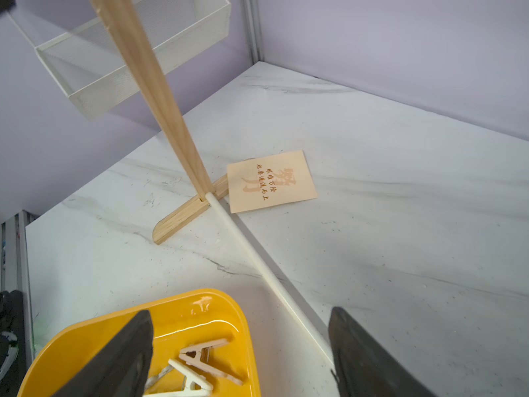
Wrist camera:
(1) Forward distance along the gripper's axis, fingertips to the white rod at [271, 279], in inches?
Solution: 5.6 in
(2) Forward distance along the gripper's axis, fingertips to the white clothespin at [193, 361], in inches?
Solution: 3.2 in
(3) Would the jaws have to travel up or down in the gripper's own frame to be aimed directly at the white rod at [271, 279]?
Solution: Down
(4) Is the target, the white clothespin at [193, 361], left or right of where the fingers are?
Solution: Left
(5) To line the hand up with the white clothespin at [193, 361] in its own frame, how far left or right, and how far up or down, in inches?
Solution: Left by 2.0 in; down by 7.1 in
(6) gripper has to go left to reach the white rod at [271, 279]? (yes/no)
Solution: No
